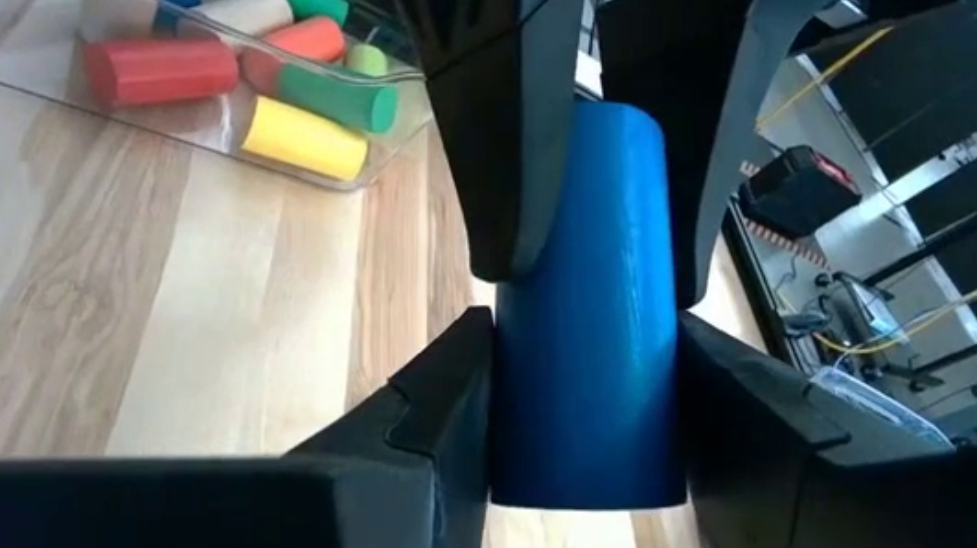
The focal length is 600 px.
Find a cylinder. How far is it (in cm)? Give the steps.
Position in the image: (586, 317)
Opposite edges: (579, 103), (589, 508)
Span in pixels = √((589 − 579)² + (508 − 103)²) = 405 px
Physical span ≈ 6.1 cm
Depth = focal length × physical span / span in pixels = 600 × 6.1 / 405 = 9.0 cm
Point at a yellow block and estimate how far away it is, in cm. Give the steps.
Position in the image: (297, 137)
Opposite edges: (253, 123), (363, 159)
Span in pixels = √((363 − 253)² + (159 − 123)²) = 116 px
Physical span ≈ 5.9 cm
Depth = focal length × physical span / span in pixels = 600 × 5.9 / 116 = 30.5 cm
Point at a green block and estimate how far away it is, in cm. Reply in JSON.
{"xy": [313, 0], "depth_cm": 39.5}
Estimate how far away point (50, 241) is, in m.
0.238
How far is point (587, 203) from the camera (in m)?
0.094
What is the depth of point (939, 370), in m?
2.826
